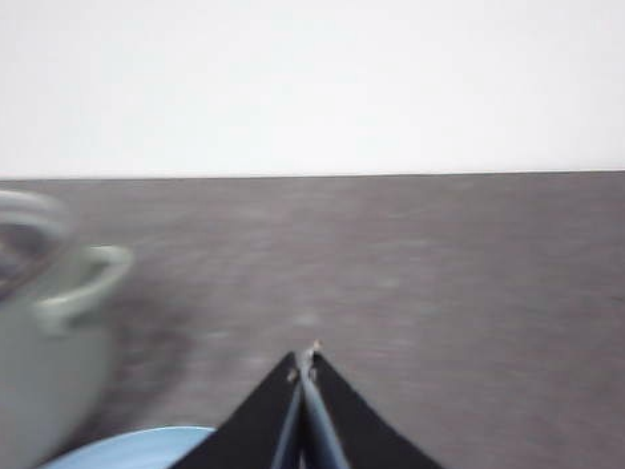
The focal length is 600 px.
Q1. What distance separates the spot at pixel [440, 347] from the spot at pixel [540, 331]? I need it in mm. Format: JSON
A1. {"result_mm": 76}

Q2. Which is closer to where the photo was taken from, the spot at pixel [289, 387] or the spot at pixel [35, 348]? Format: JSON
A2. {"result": "spot at pixel [289, 387]"}

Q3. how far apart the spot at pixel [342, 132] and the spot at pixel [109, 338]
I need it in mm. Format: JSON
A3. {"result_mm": 444}

